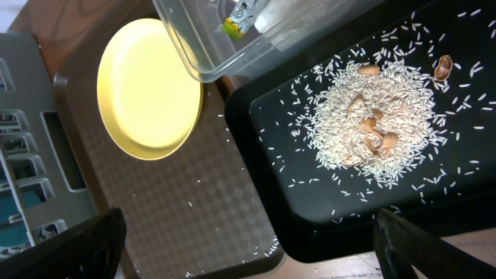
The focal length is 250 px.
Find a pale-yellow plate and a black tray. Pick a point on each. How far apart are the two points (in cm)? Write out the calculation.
Pale-yellow plate: at (149, 92), depth ~ 35.1 cm
Black tray: at (318, 240), depth ~ 26.9 cm
Offset in the image plane ~ 27.5 cm
Depth offset = 35.1 - 26.9 = 8.2 cm
Total distance = sqrt(offset in the image plane**2 + depth offset**2) = sqrt(27.5**2 + 8.2**2) = 28.7 cm
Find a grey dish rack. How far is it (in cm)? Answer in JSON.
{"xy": [42, 182], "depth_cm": 38.3}
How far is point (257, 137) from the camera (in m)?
0.291
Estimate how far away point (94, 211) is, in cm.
42.0
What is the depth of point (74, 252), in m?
0.070
